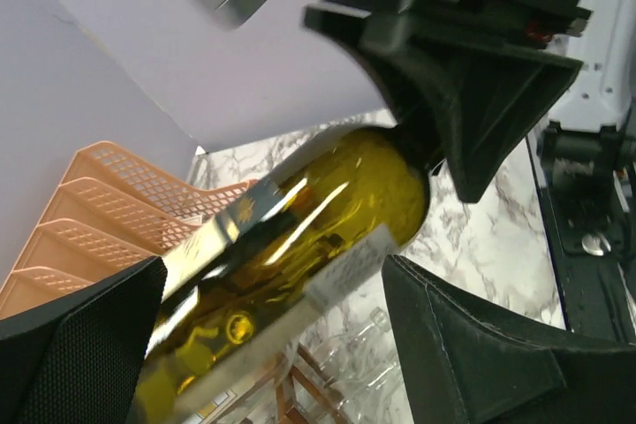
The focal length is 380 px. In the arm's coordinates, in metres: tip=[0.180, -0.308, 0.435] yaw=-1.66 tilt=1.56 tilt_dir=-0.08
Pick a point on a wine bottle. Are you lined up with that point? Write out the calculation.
Wine bottle: pixel (294, 245)
Spot straight below the gripper: (314, 302)
Error right in the picture: about 0.001 m
Error up in the picture: about 0.019 m
Picture right, in the arm's axes = (cos(yaw), sin(yaw)) = (cos(-1.66), sin(-1.66)) = (-0.089, -0.996)
Picture up, in the arm's axes = (-sin(yaw), cos(yaw)) = (0.996, -0.089)
Move = error right * picture right + error up * picture up = 0.001 * (-0.089, -0.996) + 0.019 * (0.996, -0.089) = (0.019, -0.003) m
Target = tip + move = (0.180, -0.308) + (0.019, -0.003) = (0.199, -0.311) m
Distance to move = sqrt(0.019^2 + (-0.003)^2) = 0.019 m
Lined up (within 0.02 m)? 0.019 < 0.02, so yes
